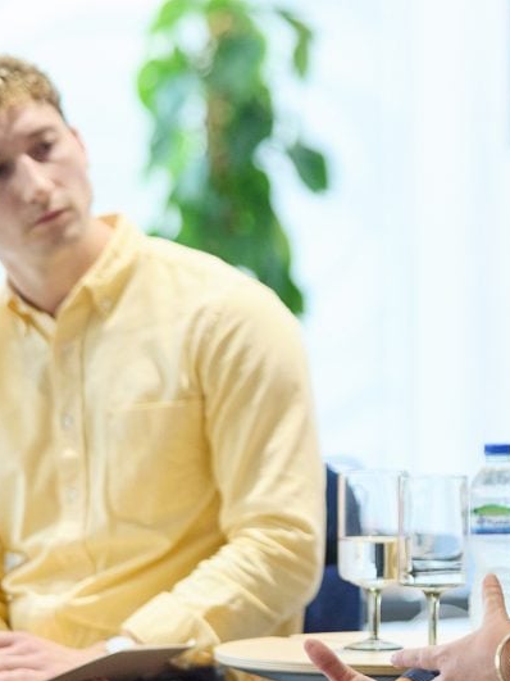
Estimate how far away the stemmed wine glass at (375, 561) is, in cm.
503.1
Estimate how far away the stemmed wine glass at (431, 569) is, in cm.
489.5
